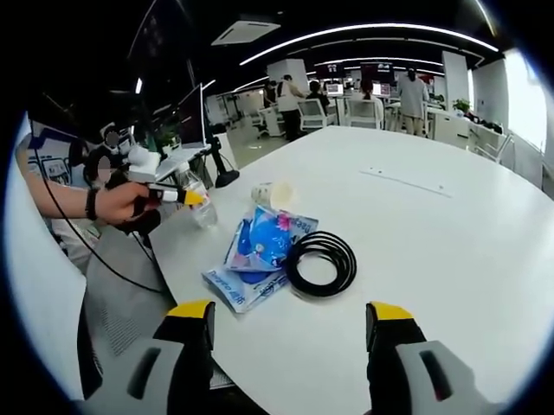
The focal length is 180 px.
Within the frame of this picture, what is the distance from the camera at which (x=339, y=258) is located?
11.02 inches

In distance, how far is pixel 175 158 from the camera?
24.41 inches

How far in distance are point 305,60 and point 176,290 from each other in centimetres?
561.4

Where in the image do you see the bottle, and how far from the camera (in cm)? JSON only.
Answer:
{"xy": [206, 217], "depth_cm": 41.1}

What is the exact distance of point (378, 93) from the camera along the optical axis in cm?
240.5

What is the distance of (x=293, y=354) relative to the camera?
185 millimetres

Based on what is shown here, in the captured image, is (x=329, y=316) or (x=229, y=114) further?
(x=229, y=114)

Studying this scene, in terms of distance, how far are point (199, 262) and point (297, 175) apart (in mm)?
380

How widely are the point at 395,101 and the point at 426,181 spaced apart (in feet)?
10.793

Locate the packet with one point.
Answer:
(260,253)

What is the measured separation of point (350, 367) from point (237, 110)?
5.596 meters

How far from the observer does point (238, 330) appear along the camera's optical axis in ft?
0.729

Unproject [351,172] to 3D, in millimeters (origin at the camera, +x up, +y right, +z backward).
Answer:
(136, 200, -520)

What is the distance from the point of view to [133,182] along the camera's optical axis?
26.4 centimetres

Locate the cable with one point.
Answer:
(322, 261)

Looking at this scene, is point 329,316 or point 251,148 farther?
point 251,148

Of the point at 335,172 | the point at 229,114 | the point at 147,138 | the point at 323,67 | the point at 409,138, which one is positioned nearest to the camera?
the point at 335,172

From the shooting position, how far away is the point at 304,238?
0.998ft

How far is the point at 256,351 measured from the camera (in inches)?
7.64

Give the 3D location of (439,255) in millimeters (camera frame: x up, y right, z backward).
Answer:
(-69, 274, -236)
